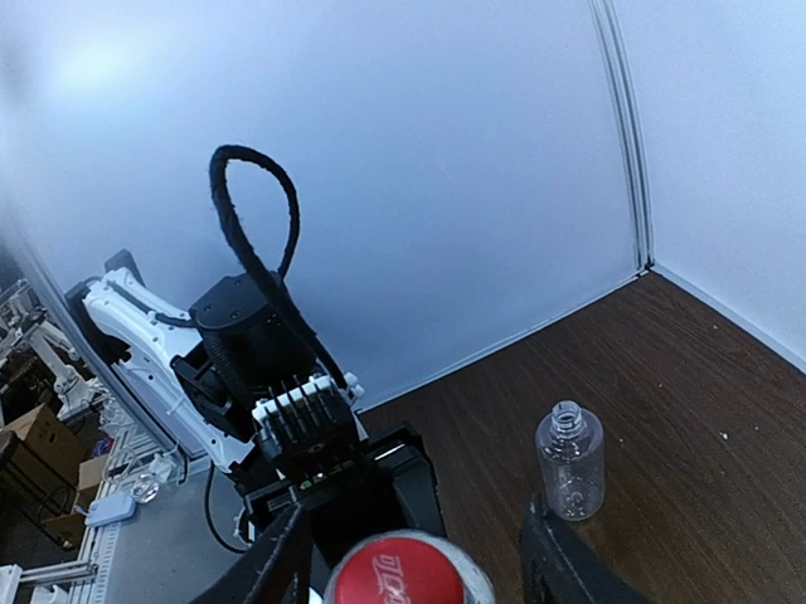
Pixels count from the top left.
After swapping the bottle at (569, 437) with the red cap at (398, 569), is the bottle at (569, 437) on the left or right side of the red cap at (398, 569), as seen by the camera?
left
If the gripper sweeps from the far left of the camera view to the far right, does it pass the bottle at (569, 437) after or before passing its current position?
after
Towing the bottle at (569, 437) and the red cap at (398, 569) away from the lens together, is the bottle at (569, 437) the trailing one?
no
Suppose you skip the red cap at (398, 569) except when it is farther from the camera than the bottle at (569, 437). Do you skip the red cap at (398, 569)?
yes
